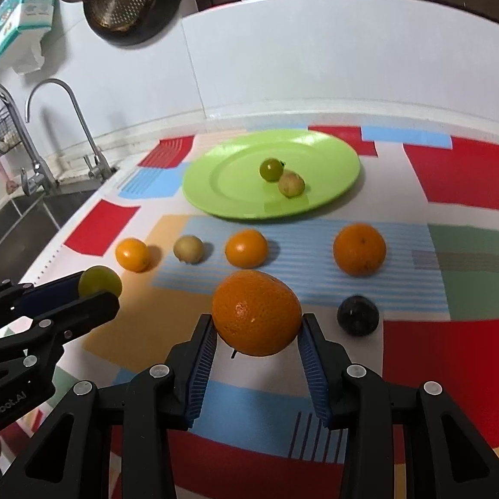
(1) What gripper opening do I need for the large orange seen at (256, 311) (mm)? A rough figure will do. Number only.
Solution: 38
(2) Nearer to camera: the green lime seen at (98, 279), or the green plate seen at (222, 183)?
Solution: green lime
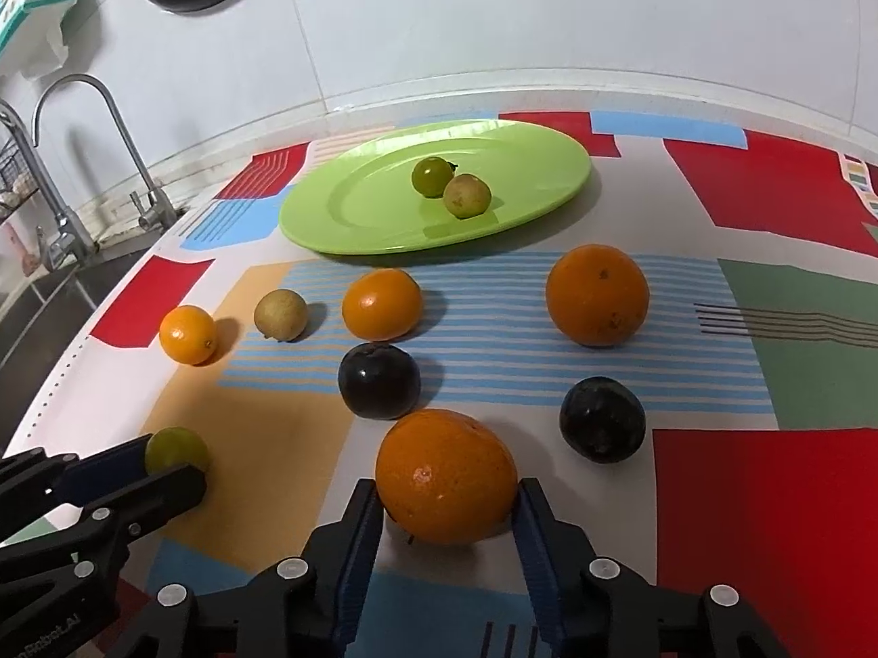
(3) Nearer to camera: the large orange seen at (446, 475), or the yellowish fruit seen at (280, 317)?
Solution: large orange
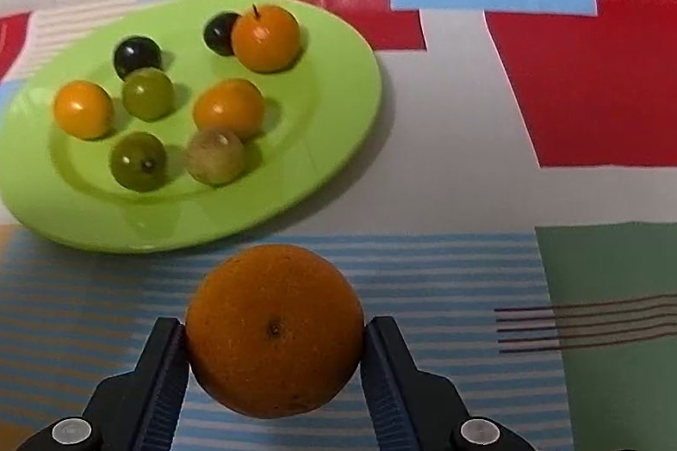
(4) Nearer to camera: the plate seen at (58, 184), or the orange seen at (273, 324)?
Solution: orange
